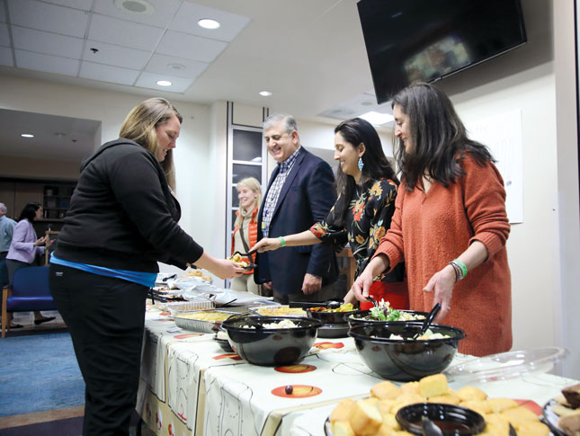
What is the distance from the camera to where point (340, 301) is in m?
1.66

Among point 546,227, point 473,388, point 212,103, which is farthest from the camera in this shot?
point 212,103

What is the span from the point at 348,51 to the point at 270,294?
9.09 ft

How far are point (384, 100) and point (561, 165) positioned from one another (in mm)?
1350

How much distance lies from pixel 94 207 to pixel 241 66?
3.95 meters

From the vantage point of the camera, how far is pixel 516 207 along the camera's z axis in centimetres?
233

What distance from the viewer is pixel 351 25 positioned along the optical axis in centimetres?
391

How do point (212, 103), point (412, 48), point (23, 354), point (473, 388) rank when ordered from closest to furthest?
point (473, 388), point (412, 48), point (23, 354), point (212, 103)

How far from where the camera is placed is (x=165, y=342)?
1261 mm

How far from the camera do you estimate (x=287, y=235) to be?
2217 millimetres

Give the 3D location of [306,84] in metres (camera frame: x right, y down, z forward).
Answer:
(0.20, -1.65, 5.41)

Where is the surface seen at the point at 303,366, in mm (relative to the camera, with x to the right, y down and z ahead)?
(29, 315, 931)

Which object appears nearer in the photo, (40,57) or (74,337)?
(74,337)

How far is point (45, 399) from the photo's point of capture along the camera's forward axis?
2854mm

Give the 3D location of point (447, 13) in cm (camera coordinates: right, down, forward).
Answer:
(91, -118, 254)

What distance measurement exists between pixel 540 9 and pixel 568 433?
240 cm

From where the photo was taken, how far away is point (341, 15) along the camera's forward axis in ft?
12.3

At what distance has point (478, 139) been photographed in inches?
102

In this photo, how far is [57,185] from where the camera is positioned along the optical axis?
1034 centimetres

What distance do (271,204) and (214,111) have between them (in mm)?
3911

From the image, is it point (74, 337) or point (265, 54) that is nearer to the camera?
point (74, 337)

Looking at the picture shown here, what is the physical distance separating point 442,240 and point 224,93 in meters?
4.95

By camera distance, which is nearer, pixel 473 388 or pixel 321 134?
pixel 473 388
